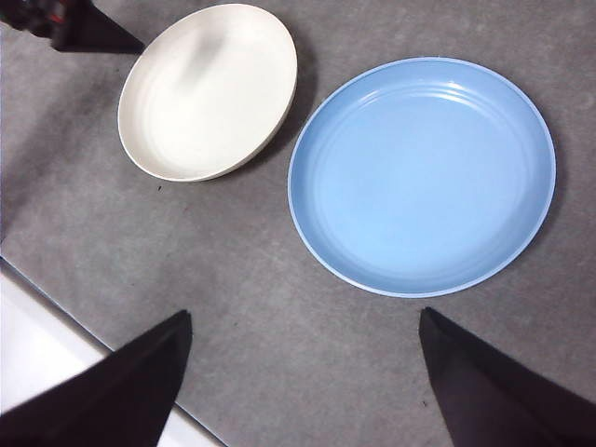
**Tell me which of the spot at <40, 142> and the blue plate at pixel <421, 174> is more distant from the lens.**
the spot at <40, 142>

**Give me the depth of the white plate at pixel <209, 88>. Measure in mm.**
444 mm

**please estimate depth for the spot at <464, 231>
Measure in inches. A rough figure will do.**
13 in

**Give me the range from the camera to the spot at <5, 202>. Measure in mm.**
499 mm

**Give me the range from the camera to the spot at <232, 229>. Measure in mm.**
390 mm

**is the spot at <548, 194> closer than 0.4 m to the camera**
yep

